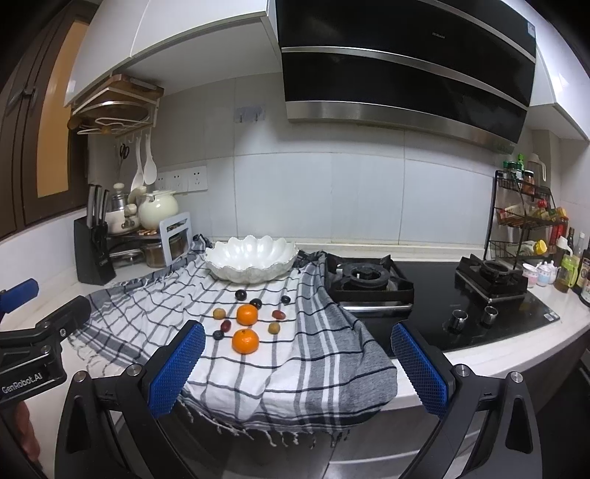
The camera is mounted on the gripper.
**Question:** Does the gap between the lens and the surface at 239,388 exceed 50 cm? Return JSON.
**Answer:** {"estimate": false}

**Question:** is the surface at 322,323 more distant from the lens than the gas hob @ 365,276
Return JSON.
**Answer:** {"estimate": false}

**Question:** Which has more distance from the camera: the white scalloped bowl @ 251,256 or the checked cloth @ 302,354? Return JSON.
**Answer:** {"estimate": "white scalloped bowl"}

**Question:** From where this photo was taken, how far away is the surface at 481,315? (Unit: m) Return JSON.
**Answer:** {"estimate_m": 0.398}

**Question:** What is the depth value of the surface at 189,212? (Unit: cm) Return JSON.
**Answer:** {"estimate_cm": 79.5}

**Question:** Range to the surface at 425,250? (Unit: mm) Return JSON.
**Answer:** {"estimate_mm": 750}

